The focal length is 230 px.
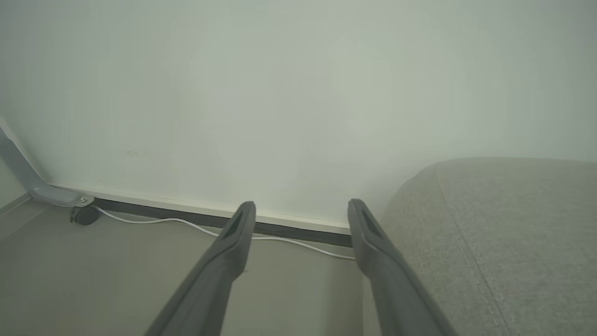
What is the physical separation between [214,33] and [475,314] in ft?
1.537

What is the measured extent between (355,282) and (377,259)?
1.597ft

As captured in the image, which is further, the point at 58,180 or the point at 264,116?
the point at 58,180

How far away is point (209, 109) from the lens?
45.0 cm

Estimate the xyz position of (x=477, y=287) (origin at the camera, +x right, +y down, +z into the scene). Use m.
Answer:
(0.116, 0.066, 0.146)

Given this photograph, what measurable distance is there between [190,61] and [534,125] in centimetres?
58.2

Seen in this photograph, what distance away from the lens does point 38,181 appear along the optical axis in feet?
2.111

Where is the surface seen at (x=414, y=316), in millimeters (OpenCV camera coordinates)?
(30, 34, 59)

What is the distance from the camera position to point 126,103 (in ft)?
1.559

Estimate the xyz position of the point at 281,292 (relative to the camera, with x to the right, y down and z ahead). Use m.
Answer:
(-0.036, 0.228, 0.493)

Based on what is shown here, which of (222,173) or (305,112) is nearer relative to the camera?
(305,112)

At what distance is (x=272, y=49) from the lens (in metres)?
0.367

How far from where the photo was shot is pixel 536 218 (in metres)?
0.165

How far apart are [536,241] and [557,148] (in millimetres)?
366

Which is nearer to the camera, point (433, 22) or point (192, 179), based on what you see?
point (433, 22)

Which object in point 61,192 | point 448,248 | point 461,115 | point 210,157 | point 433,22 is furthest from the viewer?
point 61,192

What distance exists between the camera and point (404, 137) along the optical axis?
411mm

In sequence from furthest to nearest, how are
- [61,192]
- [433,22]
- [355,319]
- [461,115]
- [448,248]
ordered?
[61,192]
[355,319]
[461,115]
[433,22]
[448,248]

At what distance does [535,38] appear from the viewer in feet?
0.958

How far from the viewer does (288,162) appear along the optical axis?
19.23 inches

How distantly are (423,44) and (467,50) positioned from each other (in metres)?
0.062

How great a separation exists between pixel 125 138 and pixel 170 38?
0.278 metres

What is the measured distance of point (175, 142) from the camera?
20.14 inches
